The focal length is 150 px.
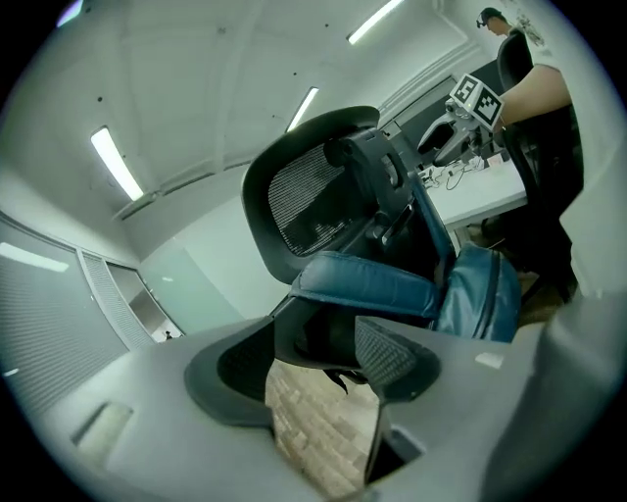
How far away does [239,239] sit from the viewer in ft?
8.648

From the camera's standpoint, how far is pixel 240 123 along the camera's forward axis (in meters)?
2.031

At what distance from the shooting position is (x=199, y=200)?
235.8cm

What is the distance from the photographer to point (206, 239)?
2306mm

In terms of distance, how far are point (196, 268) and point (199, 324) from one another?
960mm

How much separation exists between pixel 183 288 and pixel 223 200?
1810mm

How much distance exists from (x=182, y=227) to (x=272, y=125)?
2783 millimetres

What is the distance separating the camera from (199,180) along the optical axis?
242.3cm

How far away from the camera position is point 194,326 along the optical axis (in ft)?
6.294

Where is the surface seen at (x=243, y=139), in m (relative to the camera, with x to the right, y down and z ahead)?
(-1.486, -2.274, 2.484)

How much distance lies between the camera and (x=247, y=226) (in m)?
2.773

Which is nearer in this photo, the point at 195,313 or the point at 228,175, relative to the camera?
the point at 195,313

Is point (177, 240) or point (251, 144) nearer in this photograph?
point (177, 240)

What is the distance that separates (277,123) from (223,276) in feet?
11.103

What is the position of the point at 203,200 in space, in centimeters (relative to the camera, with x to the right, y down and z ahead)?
(-217.0, -94.4, 240.0)

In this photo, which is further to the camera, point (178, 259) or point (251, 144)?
point (251, 144)

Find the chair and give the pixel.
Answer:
[322, 337]

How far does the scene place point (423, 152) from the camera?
10.39 inches
